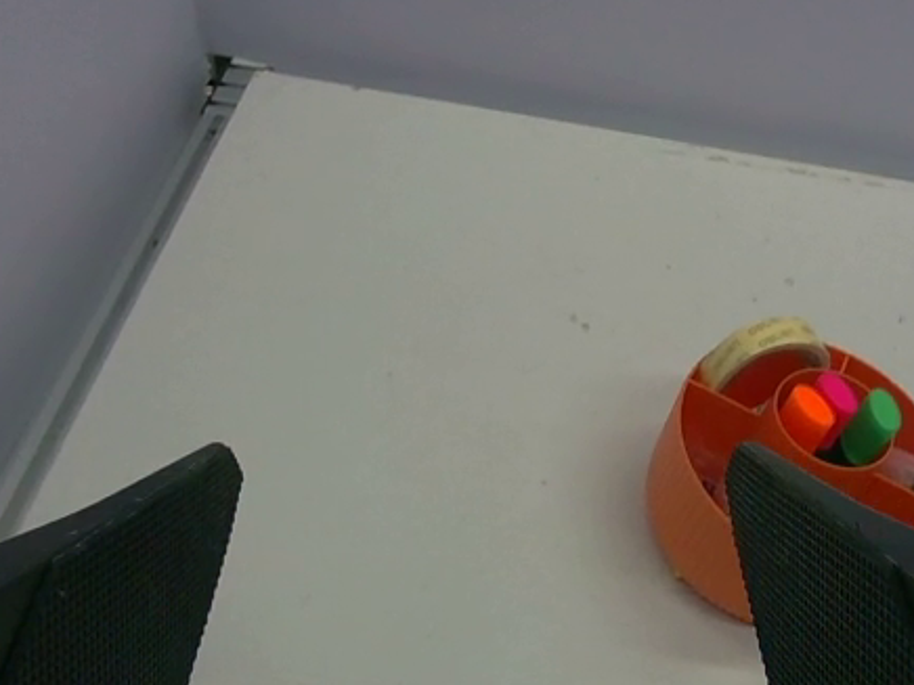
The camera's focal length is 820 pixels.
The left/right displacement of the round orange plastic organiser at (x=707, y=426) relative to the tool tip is 4.4 in to the right.
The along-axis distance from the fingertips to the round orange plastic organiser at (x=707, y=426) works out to 7.4 in.
